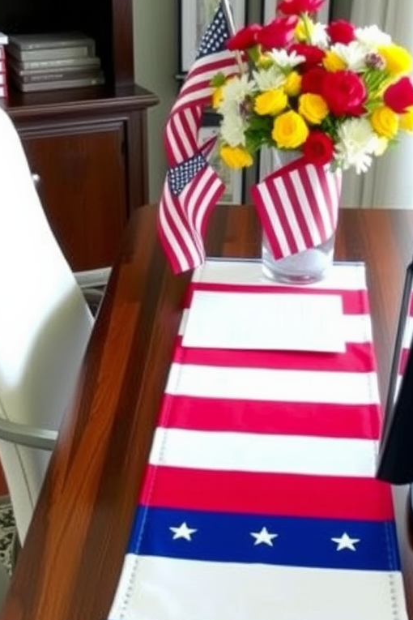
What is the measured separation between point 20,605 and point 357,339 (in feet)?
2.11

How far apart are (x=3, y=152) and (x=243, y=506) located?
2.45 ft

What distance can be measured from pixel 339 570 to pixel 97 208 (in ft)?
6.14

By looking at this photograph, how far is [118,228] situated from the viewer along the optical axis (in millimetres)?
2732

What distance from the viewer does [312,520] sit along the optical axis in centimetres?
102

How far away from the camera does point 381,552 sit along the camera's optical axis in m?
0.97

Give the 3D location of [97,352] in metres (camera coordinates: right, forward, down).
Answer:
(-0.15, 1.35, 0.06)

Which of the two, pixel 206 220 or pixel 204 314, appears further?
pixel 206 220

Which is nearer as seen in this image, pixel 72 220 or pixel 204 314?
pixel 204 314

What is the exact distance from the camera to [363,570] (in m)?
0.95

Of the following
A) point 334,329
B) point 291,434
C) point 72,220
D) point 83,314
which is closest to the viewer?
point 291,434

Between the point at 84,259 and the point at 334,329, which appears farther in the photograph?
the point at 84,259

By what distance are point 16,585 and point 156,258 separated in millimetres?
791

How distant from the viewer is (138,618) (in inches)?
35.3

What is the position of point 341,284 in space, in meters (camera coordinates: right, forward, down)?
(0.21, 1.53, -0.04)

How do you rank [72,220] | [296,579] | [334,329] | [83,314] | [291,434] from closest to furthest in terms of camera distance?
[296,579] → [291,434] → [334,329] → [83,314] → [72,220]

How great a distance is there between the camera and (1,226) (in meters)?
1.42

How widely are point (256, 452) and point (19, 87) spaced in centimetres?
181

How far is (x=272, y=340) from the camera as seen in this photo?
136 cm

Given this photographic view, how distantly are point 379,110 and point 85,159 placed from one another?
141cm

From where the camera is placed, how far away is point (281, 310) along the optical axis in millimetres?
1446

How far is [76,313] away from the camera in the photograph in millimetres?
1613

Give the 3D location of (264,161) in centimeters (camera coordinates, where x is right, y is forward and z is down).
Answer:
(17, 284, -44)
